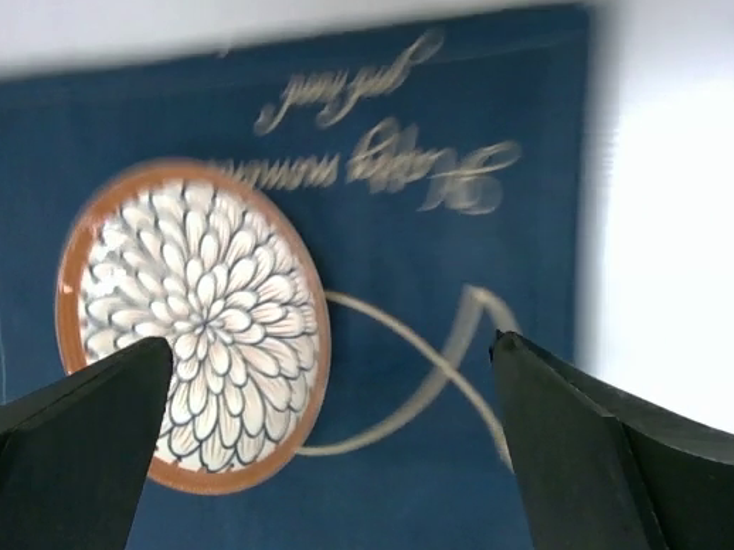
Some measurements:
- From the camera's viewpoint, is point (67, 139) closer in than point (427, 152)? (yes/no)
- no
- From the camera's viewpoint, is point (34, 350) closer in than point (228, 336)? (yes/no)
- no
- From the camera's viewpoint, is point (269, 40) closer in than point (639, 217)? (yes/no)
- no
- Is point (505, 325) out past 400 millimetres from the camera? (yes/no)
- no
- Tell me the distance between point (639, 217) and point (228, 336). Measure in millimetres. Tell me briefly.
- I get 249 millimetres.
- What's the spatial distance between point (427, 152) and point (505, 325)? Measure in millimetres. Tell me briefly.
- Looks like 104 millimetres.
